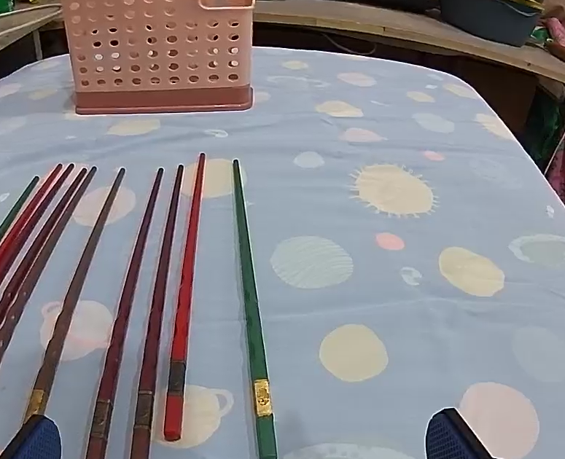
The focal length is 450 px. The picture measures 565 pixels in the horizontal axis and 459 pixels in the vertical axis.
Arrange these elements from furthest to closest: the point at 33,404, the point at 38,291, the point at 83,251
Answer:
1. the point at 83,251
2. the point at 38,291
3. the point at 33,404

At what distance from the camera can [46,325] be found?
0.722 feet

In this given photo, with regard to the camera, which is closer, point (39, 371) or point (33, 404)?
point (33, 404)

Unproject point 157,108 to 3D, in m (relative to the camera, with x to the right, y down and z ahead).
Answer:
(-0.121, -0.124, 0.430)

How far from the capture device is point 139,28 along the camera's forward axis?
0.380m

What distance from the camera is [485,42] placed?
76.6 centimetres

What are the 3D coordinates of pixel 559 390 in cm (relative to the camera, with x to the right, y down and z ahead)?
(15.7, 8.3, 20.7)

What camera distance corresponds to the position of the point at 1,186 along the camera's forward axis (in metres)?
0.322

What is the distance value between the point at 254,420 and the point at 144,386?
2.11 inches

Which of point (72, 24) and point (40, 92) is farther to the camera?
point (40, 92)

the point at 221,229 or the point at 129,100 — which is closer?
the point at 221,229

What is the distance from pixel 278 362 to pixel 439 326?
0.307 ft

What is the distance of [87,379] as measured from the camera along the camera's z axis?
0.196 meters

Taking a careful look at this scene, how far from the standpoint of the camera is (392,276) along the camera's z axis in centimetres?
26.6

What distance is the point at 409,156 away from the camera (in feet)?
1.269

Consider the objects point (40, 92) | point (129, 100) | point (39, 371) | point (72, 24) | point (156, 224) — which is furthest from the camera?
point (40, 92)

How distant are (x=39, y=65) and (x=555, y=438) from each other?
74.0cm

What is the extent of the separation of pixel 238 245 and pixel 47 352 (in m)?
0.131

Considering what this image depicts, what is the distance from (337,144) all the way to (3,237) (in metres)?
0.280

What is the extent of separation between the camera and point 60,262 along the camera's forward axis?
25.8 cm

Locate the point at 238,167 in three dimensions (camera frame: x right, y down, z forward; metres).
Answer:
(-0.033, -0.049, 0.349)

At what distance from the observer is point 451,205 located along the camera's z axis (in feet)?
1.095

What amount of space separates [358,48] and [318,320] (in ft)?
2.208
